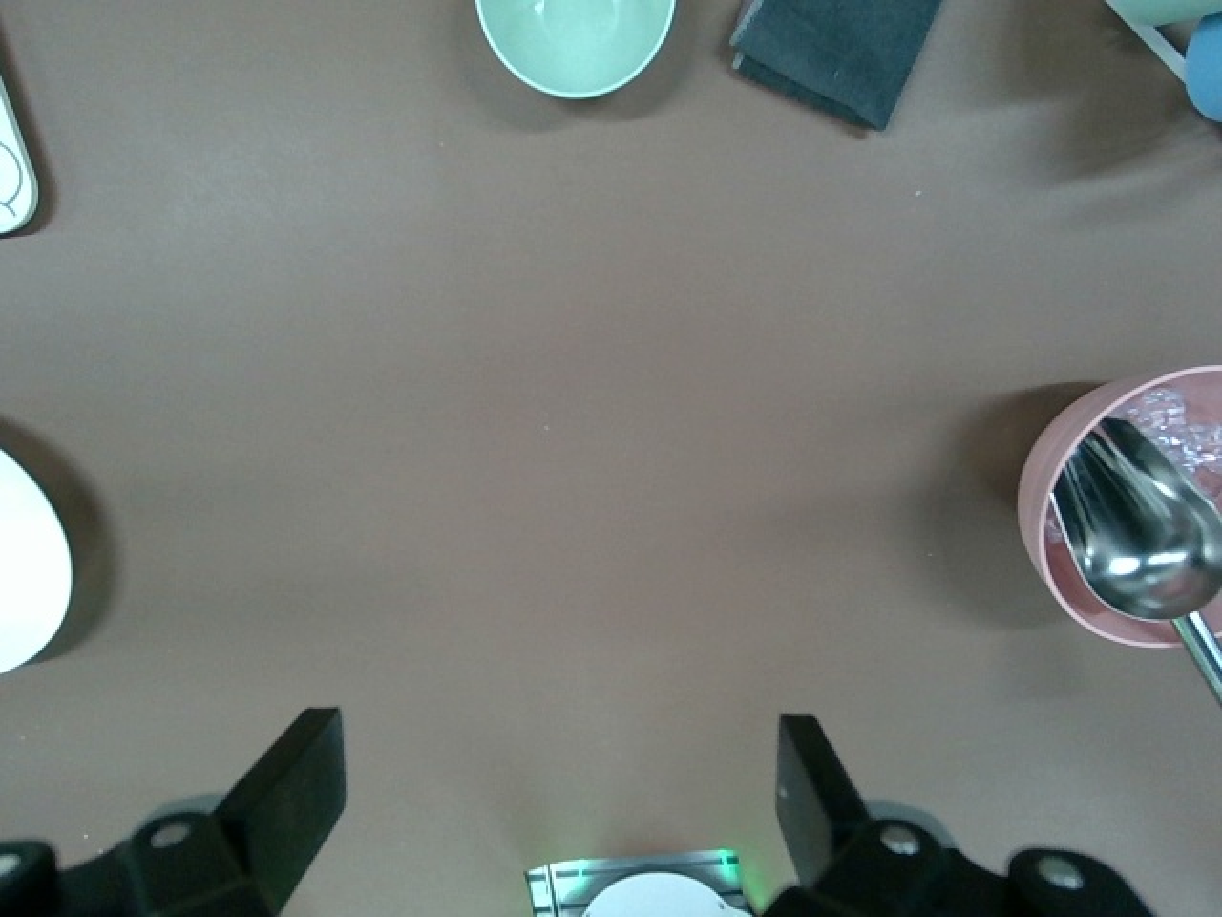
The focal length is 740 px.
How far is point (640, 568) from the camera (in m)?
0.594
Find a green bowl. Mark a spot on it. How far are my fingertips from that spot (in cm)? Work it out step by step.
Where the fingertips would meet: at (567, 730), depth ≈ 16.4 cm
Green bowl: at (575, 48), depth ≈ 48.1 cm
Ahead = object depth - fingertip depth = 48.1 - 16.4 = 31.7 cm
Right of the fingertips ≈ -1.6 cm
Down from the fingertips ≈ -33.0 cm
Straight-line distance = √(ahead² + right² + down²) = √(31.7² + (-1.6)² + (-33.0)²) = 45.8 cm
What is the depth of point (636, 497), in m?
0.577
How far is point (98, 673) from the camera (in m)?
0.624
